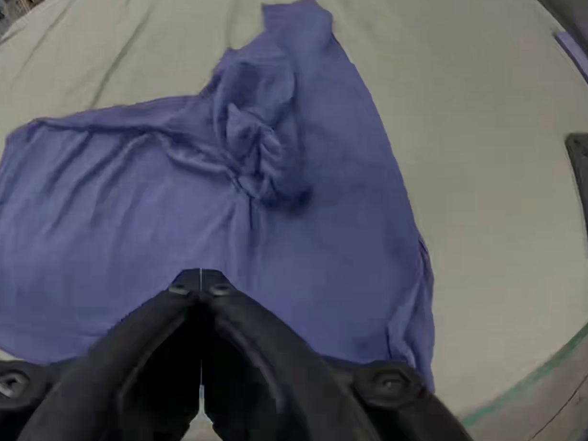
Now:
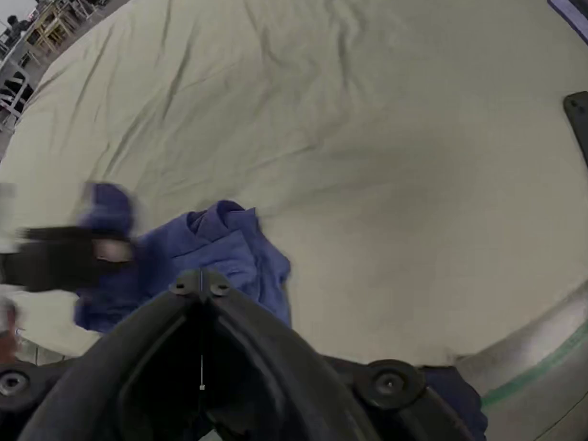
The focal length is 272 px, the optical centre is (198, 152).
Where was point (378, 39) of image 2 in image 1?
[368, 31]
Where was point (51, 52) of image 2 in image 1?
[25, 11]
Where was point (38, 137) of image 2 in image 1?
out of view
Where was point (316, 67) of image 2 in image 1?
[289, 50]
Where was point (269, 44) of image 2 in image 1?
[239, 19]
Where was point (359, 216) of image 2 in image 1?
[318, 239]
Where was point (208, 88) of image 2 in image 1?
[160, 58]
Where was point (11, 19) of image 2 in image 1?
out of view
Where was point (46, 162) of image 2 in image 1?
out of view
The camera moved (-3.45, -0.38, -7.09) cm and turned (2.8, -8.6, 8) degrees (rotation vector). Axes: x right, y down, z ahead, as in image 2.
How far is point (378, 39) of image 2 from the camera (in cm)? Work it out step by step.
In image 1: (368, 31)
Lens distortion: too large to triangulate
Estimated depth: about 33.7 cm
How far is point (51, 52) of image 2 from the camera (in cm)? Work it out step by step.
In image 1: (25, 11)
Lens distortion: too large to triangulate
Estimated depth: about 487.6 cm
